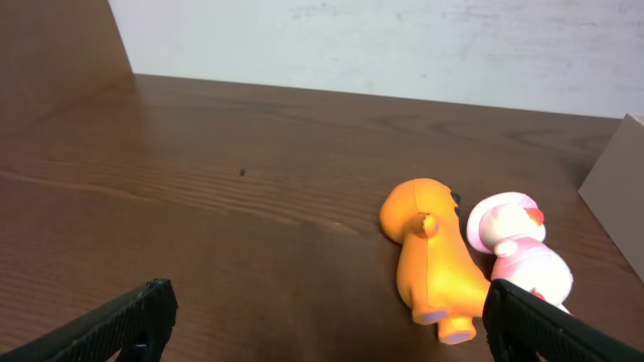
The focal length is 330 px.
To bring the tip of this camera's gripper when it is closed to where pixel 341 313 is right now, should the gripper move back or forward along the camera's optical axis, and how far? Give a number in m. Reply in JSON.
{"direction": "forward", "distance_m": 0.163}

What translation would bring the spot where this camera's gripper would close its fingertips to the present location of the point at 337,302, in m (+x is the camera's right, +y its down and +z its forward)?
(0.011, 0.064, 0.171)

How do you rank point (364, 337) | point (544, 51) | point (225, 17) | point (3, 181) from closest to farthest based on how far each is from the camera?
1. point (364, 337)
2. point (3, 181)
3. point (544, 51)
4. point (225, 17)

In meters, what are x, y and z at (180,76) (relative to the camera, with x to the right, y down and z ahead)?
(-0.295, -0.214, 0.663)

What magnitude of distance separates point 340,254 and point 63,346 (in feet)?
0.837

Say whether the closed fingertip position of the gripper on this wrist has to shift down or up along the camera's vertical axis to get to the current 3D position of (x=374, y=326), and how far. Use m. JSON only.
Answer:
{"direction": "down", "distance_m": 0.077}

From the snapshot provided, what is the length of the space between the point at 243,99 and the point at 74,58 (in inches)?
11.52

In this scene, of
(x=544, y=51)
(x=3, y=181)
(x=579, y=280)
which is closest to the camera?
(x=579, y=280)

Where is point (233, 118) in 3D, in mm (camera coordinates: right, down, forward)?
(-146, -102, 522)

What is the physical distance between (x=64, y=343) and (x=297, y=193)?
31.4 cm

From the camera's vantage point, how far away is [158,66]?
66.0 cm

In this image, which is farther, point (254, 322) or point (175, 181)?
point (175, 181)

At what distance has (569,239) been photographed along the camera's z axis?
32.3 centimetres

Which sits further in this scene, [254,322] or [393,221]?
[393,221]

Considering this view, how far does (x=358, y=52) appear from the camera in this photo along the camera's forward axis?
1.848 ft

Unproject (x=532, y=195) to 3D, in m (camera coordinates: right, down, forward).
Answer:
(0.243, 0.016, 0.379)

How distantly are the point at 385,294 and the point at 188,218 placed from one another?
21.2cm

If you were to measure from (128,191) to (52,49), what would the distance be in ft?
1.107

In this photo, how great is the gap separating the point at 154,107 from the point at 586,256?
62.4 cm

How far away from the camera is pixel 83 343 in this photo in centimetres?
6.5

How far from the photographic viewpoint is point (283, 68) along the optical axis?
1.998 ft

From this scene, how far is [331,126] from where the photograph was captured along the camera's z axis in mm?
505

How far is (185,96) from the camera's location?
23.16 inches

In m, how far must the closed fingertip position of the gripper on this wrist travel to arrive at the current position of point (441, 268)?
0.159

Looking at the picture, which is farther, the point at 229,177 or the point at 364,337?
the point at 229,177

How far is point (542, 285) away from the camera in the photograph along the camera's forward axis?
236mm

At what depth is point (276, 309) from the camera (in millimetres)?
260
